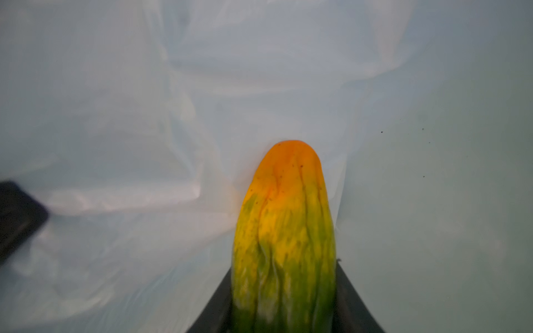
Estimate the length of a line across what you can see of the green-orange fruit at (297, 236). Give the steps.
True size ≈ 4.0 cm
Opposite edges: (234, 236), (334, 236)
Size in pixels = 334 - 234 = 100 px
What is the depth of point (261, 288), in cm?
6.4
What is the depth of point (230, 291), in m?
0.068
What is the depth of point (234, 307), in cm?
6.5
